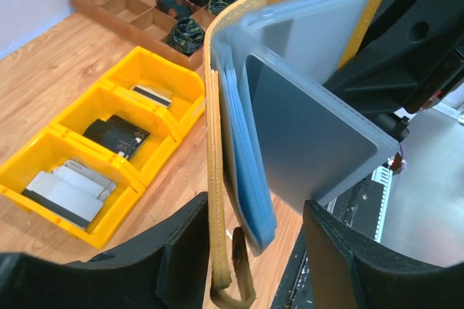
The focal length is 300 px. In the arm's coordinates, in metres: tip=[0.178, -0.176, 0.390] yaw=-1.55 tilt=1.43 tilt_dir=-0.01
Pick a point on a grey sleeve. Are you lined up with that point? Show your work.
Grey sleeve: at (312, 143)
Going straight down, the gripper lands at: (217, 299)
Error right in the picture ~ 0.011 m
Error up in the picture ~ 0.001 m
Picture right, in the arm's axes = (cos(yaw), sin(yaw)) = (cos(-1.55), sin(-1.55)) = (0.021, -1.000)
Picture up, in the arm's axes = (-sin(yaw), cos(yaw)) = (1.000, 0.021)
Move = error right * picture right + error up * picture up = 0.011 * (0.021, -1.000) + 0.001 * (1.000, 0.021) = (0.001, -0.011) m
Target = tip + move = (0.178, -0.176) + (0.001, -0.011) = (0.179, -0.187) m
Distance to move = sqrt(0.001**2 + (-0.011)**2) = 0.011 m
Lined up (within 0.02 m)? 0.011 < 0.02, so yes
